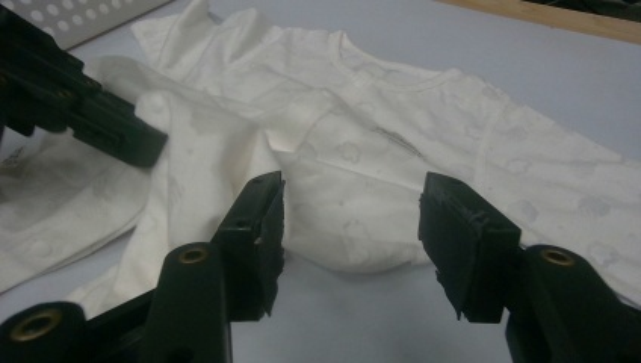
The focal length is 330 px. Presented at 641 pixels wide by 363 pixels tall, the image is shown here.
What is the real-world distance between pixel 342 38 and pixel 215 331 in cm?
31.9

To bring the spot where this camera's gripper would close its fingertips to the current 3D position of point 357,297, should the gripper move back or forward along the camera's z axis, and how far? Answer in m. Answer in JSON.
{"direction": "forward", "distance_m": 0.055}

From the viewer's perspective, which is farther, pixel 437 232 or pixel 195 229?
pixel 195 229

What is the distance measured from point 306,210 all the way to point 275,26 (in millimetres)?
233

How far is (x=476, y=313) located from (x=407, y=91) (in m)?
0.221

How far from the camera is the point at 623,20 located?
359 mm

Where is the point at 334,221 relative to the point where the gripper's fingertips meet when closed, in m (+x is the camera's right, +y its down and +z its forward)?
(0.000, 0.017, 0.079)

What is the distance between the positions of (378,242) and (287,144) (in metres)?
0.088

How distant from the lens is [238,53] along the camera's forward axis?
0.314 meters

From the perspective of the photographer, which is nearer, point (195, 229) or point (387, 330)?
point (195, 229)

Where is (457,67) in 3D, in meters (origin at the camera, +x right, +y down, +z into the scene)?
(0.121, -0.100, 0.289)

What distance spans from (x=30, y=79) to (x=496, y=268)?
0.196m

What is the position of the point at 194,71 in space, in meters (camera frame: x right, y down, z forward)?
(-0.113, -0.098, 0.296)

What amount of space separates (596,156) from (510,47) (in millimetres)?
140

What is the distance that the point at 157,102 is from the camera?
17.0 centimetres

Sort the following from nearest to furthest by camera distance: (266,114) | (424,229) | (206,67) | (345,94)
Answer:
(424,229) < (266,114) < (345,94) < (206,67)

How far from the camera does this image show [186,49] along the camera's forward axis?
0.323 m

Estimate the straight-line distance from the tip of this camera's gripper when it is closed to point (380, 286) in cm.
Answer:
7.8

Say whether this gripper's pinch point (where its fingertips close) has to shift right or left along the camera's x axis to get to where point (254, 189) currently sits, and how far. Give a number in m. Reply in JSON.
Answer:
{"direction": "left", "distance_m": 0.027}

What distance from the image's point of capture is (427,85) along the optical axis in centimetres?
27.1

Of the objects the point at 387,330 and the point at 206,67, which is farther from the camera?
the point at 206,67

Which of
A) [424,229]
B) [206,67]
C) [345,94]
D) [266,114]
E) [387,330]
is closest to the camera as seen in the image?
[424,229]

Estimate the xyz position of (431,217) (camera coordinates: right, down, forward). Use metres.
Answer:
(0.031, 0.010, 0.092)

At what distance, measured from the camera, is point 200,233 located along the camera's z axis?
0.132 m

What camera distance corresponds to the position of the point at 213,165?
0.149 meters

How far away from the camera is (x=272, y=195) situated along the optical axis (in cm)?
8.7

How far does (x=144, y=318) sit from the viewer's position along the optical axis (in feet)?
0.211
